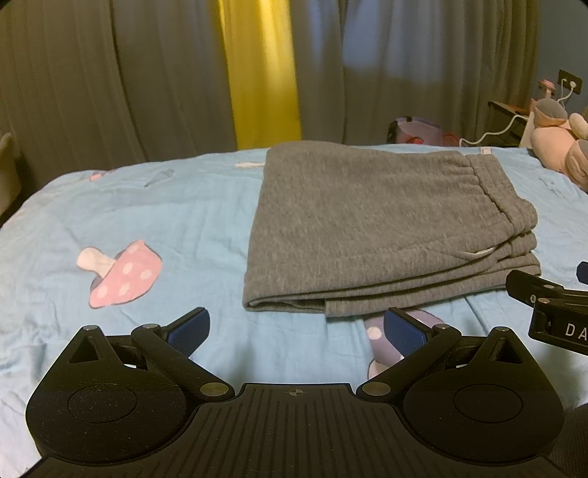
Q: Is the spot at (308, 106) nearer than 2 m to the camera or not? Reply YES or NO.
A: YES
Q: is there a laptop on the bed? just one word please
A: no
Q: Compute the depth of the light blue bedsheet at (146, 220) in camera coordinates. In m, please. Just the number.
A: 0.355
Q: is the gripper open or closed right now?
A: it's open
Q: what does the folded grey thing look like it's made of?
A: soft fabric
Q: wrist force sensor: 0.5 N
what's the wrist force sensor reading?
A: 0.5 N
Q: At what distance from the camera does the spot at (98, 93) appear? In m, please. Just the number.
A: 0.792
